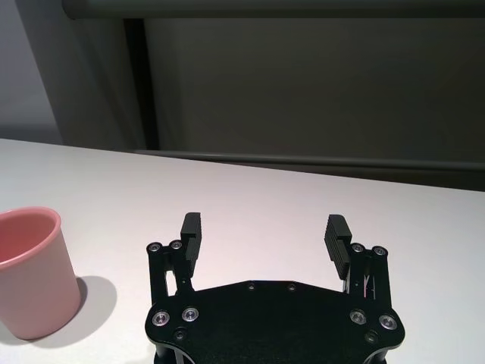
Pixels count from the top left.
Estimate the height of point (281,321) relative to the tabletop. Around 5.0 inches
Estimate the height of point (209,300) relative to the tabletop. Around 5.0 inches
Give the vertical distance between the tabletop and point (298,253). Around 0.0 inches
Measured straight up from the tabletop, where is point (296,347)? Around 5.0 inches
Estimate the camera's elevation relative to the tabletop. Around 8.5 inches
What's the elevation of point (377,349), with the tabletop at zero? Around 4.9 inches
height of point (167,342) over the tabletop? Around 5.0 inches
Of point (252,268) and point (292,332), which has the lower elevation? Point (252,268)
